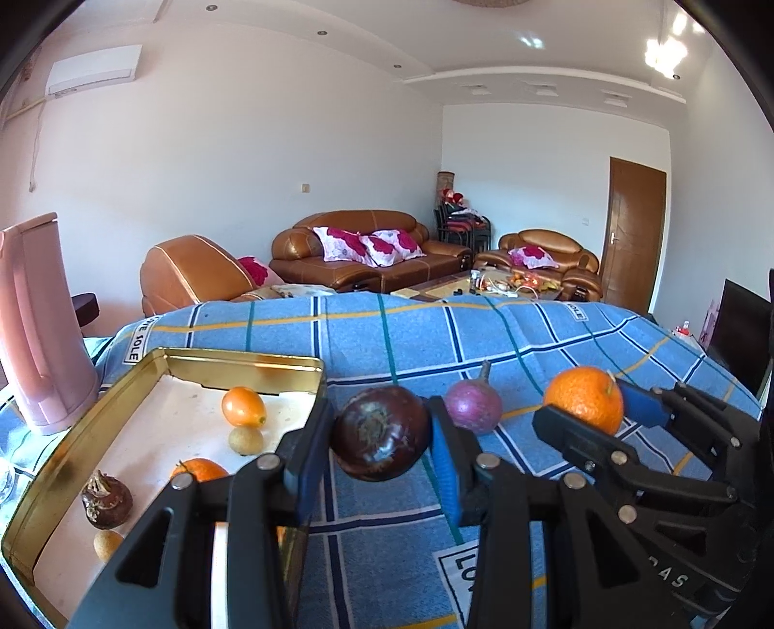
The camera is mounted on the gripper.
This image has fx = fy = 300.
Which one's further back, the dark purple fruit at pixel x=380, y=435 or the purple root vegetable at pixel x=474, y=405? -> purple root vegetable
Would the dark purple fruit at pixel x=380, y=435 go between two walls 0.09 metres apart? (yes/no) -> yes
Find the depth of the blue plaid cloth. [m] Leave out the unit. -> 0.149
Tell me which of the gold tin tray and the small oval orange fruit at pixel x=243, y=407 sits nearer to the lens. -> small oval orange fruit
